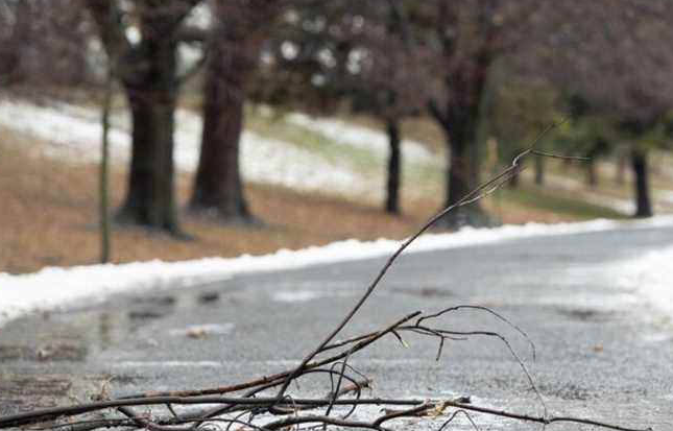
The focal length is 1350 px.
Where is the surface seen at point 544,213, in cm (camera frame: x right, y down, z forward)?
(816, -8, 5291)

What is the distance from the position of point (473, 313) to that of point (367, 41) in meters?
24.4

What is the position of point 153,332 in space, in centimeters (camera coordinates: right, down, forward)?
(-169, 108, 1244)

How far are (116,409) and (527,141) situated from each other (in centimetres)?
5407

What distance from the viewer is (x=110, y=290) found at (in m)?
17.3

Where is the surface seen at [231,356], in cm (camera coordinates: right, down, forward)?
(-83, 112, 1064)

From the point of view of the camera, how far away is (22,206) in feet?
99.5

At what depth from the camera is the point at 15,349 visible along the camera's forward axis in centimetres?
1111

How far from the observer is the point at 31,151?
42767 mm

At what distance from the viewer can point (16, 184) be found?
34.4 metres

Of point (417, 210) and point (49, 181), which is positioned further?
point (417, 210)

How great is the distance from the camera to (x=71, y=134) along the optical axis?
49.9 meters

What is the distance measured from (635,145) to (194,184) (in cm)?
3051

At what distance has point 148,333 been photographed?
1235cm

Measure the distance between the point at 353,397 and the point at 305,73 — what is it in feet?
109

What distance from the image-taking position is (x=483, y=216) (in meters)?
39.6

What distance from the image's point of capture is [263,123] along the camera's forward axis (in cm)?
6790

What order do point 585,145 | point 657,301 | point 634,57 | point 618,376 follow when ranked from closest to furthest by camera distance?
point 618,376 → point 657,301 → point 634,57 → point 585,145

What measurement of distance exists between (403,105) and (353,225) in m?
3.68

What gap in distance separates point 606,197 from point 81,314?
2381 inches

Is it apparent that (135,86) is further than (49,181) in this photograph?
No

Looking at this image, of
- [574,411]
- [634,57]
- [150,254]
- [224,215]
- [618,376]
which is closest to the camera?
[574,411]

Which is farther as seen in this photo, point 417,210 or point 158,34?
point 417,210
